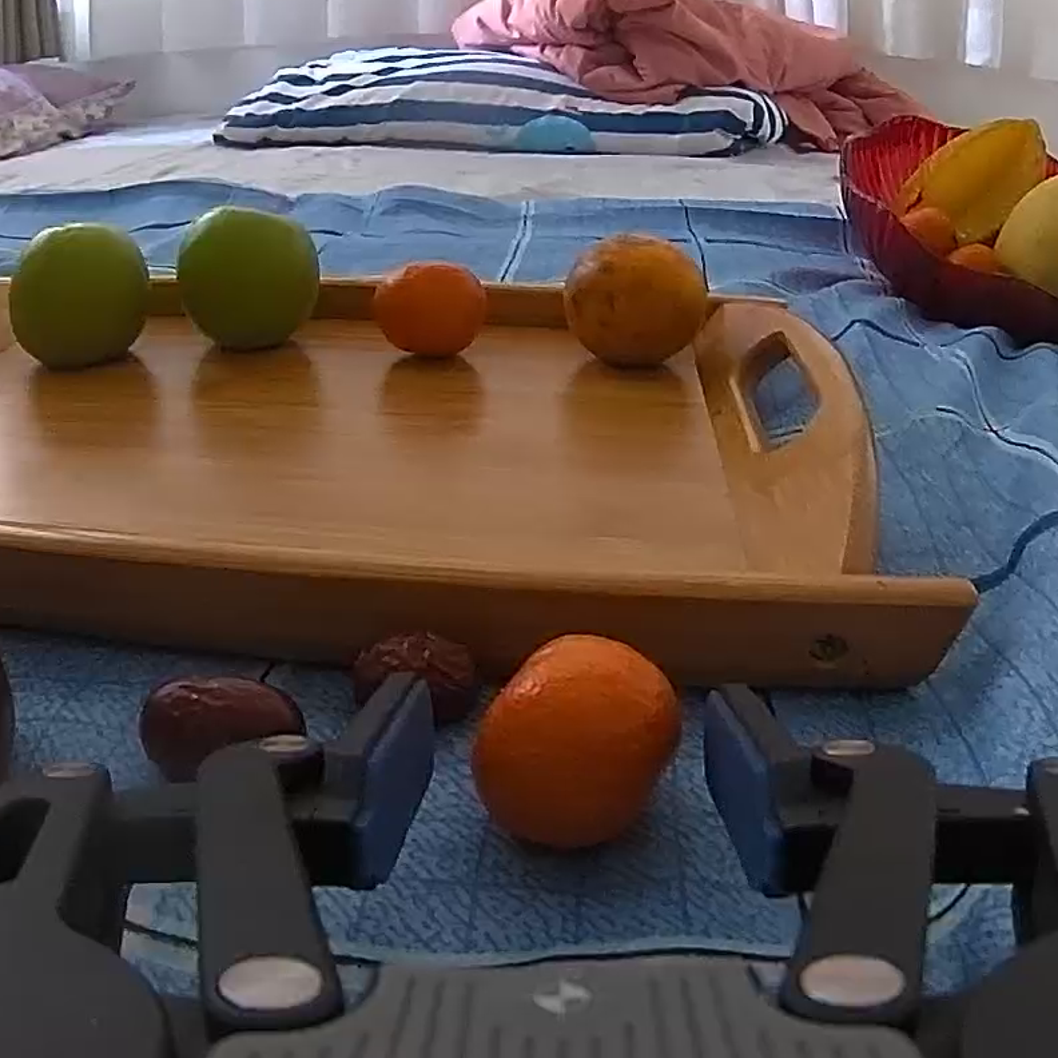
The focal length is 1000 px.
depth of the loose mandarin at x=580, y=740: 15.0 cm
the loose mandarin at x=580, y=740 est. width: 3.0 cm
